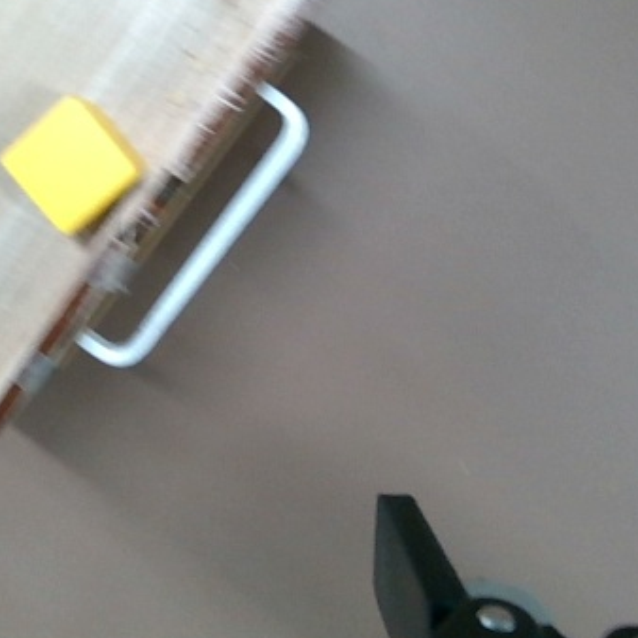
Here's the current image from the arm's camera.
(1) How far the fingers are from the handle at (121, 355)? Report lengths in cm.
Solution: 22.2
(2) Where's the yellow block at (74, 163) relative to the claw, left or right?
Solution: left
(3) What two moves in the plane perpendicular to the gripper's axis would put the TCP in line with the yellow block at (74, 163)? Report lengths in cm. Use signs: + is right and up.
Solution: -5.6, 7.7
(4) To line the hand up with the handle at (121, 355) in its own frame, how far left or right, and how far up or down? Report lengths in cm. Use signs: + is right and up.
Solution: -3.7, -2.3
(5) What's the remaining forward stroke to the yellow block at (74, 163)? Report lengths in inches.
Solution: 7.9
